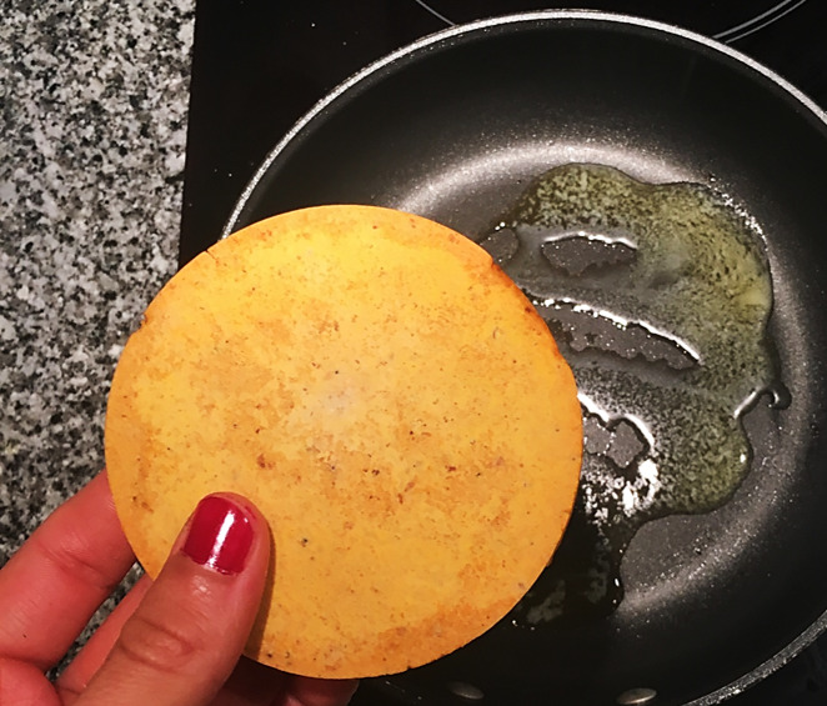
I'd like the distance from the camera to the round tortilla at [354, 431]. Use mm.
254 millimeters.
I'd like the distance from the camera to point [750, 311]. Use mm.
348 millimeters.
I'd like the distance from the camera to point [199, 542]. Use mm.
248 millimeters.
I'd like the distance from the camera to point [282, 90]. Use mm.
346 millimeters.
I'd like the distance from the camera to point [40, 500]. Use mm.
336 millimeters.
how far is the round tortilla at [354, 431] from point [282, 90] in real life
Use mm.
136 millimeters.
